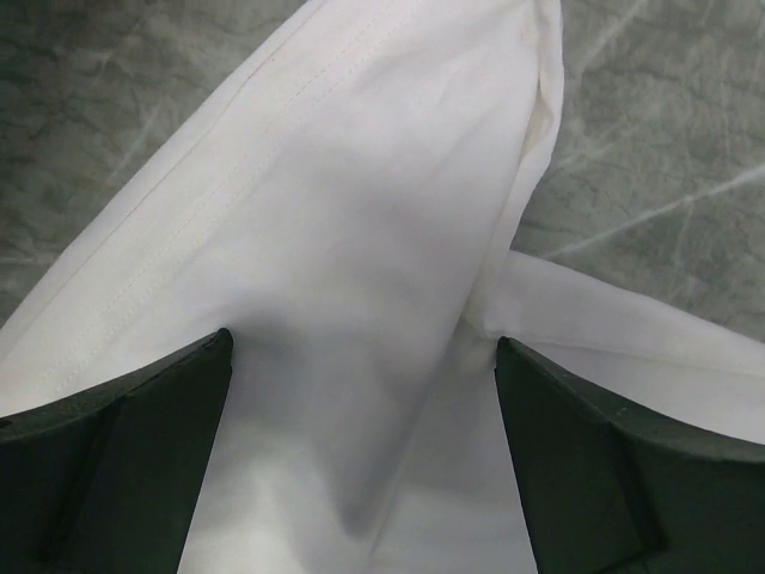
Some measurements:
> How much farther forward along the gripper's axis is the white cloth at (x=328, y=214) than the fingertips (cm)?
Roughly 2.8 cm
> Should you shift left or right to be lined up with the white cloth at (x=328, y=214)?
Left
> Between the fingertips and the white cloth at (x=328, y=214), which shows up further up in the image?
The white cloth at (x=328, y=214)
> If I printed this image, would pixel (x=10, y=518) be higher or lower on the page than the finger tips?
Lower
